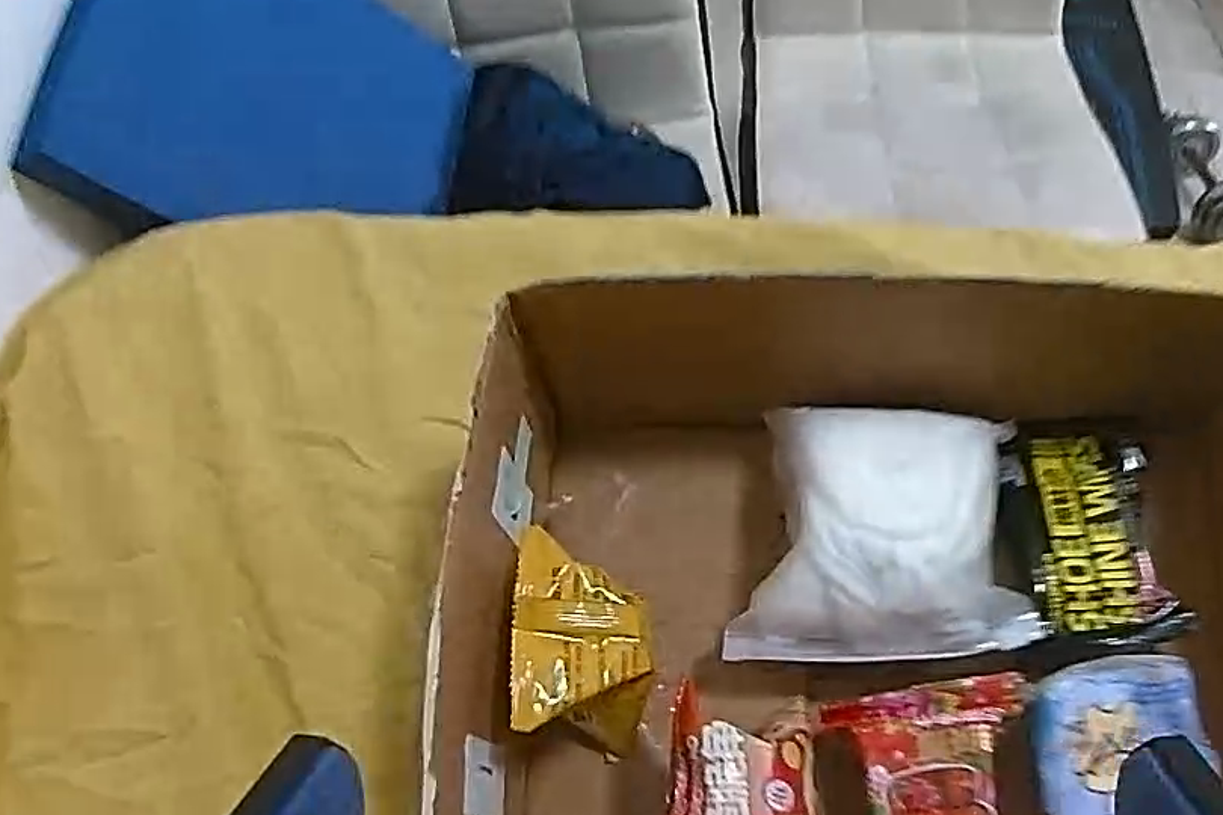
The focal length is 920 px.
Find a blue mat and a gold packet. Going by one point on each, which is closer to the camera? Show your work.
Blue mat: pixel (231, 52), depth ~ 55.1 cm
Gold packet: pixel (574, 648), depth ~ 31.9 cm
Depths: 31.9 < 55.1
Closer to the camera: gold packet
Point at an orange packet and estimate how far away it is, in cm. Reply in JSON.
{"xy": [737, 791], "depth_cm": 29.4}
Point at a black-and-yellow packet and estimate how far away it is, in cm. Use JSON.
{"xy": [1092, 542], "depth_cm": 36.5}
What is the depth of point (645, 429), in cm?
41.7
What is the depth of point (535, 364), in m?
0.37
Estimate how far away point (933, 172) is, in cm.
89.2
